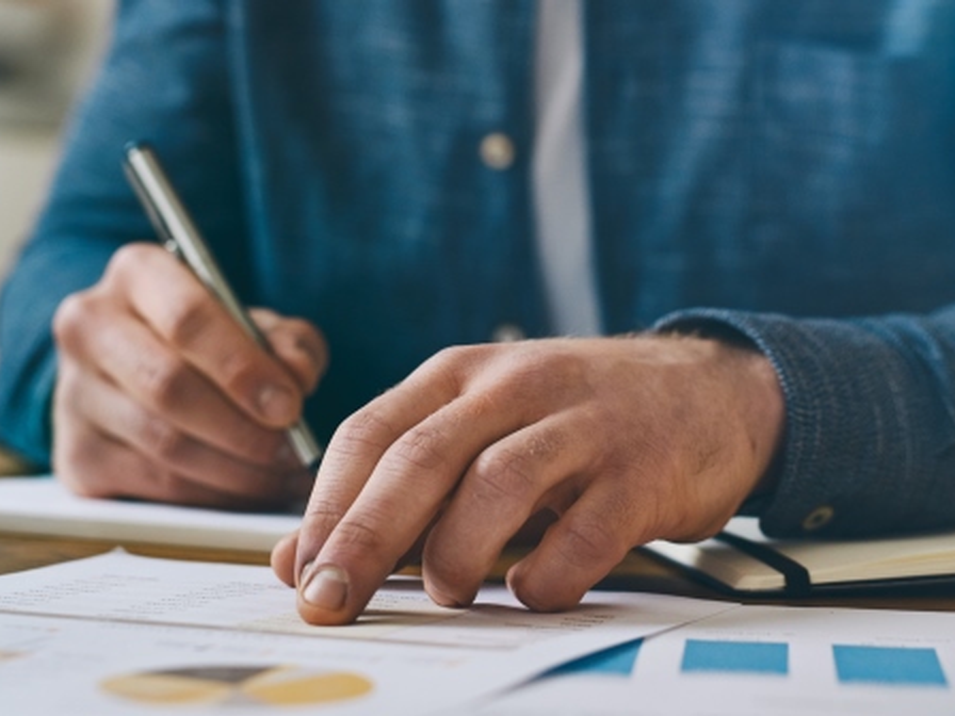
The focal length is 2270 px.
- The shirt cuff near (x=821, y=416) and the silver pen near (x=199, y=261): distance in centimeters?
- 24.3 centimeters.
- Point (x=668, y=118) and point (x=542, y=116): distance in centimeters?
- 5.8 centimeters.
- Point (x=553, y=491) and point (x=263, y=67): distance in centimeters?
- 45.0 centimeters.
- Tell me how far into the scene the shirt cuff sits, measured from the camera. In centimeters, please.
- 65.6 centimeters.
- whether the silver pen near (x=199, y=261) is farther from the viewer than point (x=668, y=118)
- No.
- How far does point (x=263, y=67) lie from the point of view of this shot in centimeters?
- 98.5 centimeters.
- For this image, is the camera closer to point (x=553, y=491) or not, when compared with point (x=542, y=116)?
- Yes.
